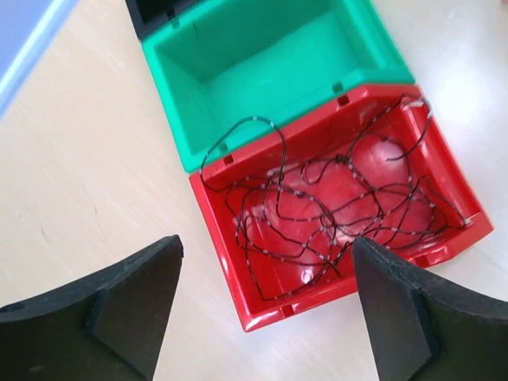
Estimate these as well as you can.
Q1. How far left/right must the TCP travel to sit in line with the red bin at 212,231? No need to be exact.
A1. Left: 4 cm

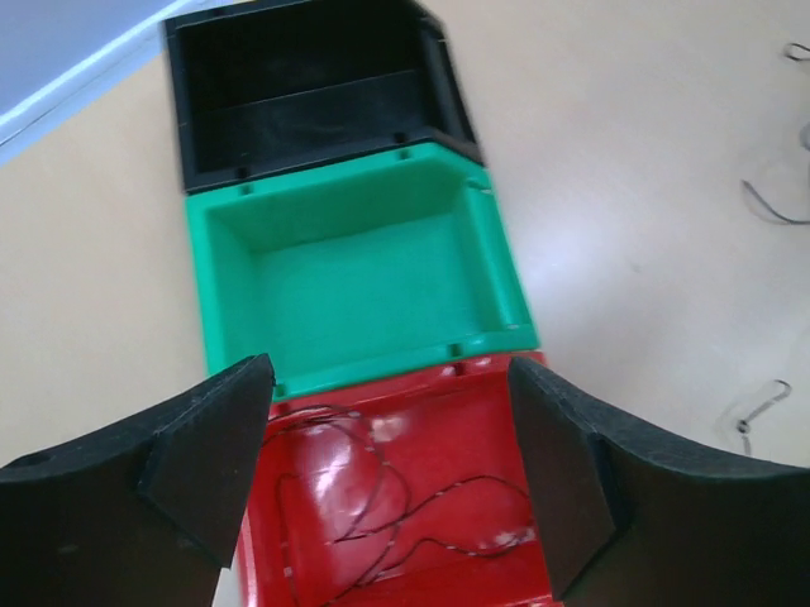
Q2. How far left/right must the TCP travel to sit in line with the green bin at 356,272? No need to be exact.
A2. Left: 3 cm

